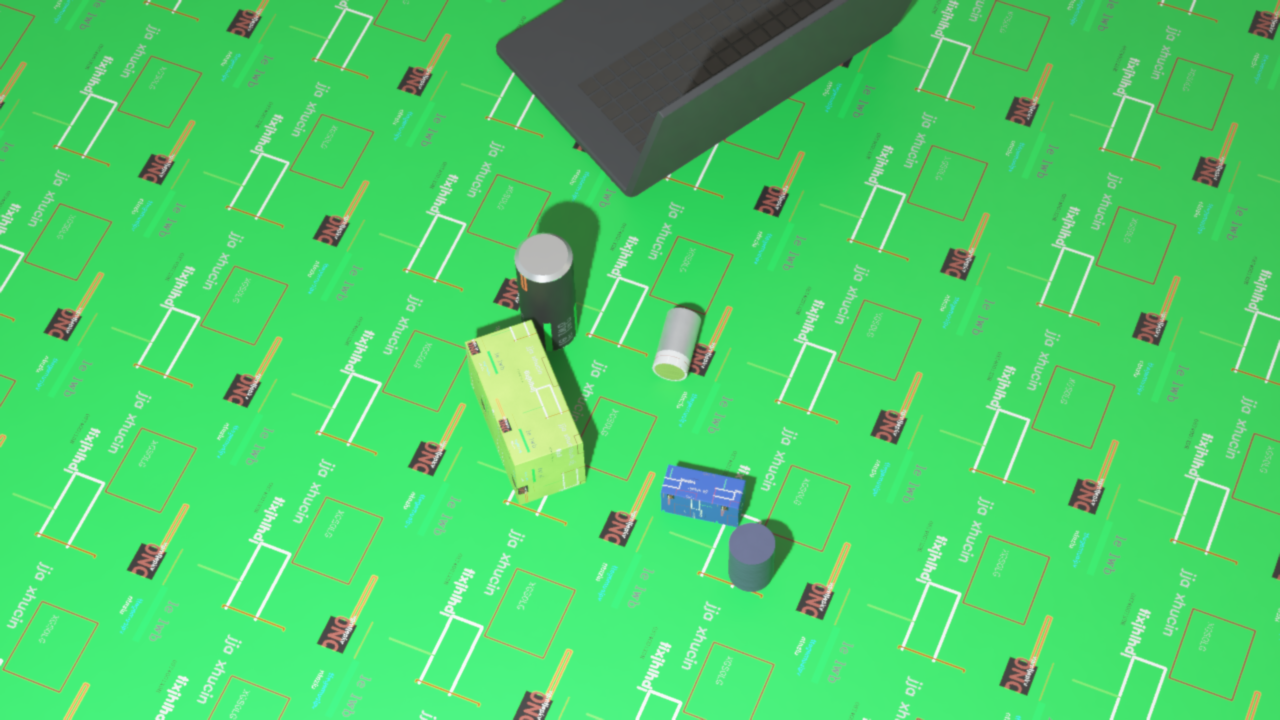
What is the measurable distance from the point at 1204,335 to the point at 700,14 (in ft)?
1.983

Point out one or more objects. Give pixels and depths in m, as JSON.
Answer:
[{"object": "laptop", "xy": [670, 54], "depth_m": 2.764}, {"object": "battery", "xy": [676, 344], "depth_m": 2.573}]

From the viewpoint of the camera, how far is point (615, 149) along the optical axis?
270.9 centimetres

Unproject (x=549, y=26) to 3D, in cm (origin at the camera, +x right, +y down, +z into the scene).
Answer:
(-9.2, -33.8, 278.5)

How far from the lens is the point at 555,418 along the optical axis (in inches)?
97.74

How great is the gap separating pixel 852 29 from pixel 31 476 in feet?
2.919

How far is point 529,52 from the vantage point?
109.04 inches

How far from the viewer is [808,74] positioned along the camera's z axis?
2.716 metres

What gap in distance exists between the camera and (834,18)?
8.456 feet

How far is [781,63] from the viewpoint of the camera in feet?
8.527

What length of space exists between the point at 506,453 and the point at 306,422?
210mm

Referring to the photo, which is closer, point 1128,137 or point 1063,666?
point 1063,666

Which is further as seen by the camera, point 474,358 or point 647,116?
point 647,116

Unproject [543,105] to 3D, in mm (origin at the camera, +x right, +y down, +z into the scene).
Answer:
(-96, -254, 2748)

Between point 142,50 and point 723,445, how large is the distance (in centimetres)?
74.4

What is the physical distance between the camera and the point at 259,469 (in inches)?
100.48

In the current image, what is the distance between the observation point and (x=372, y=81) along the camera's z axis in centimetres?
277.0
